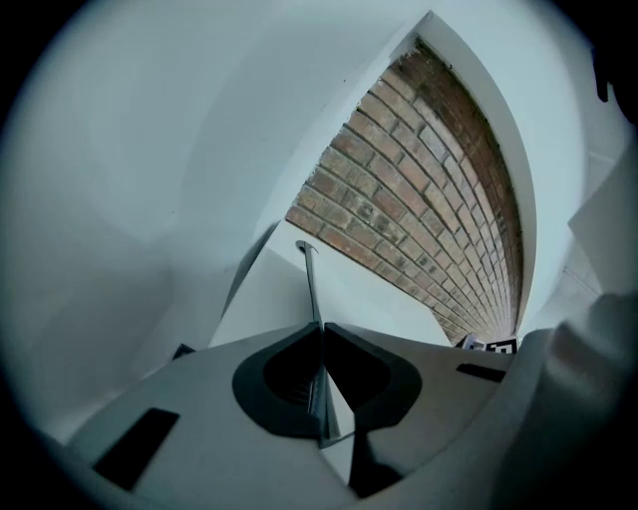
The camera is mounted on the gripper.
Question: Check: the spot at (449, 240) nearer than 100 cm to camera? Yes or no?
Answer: Yes

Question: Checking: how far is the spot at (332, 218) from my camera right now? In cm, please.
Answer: 43.4 cm

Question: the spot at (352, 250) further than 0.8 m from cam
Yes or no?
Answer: No

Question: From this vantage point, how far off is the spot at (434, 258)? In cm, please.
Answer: 52.4 cm

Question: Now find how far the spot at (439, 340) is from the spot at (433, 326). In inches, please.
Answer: 3.0 in

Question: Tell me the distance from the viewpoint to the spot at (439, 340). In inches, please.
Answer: 17.8 in

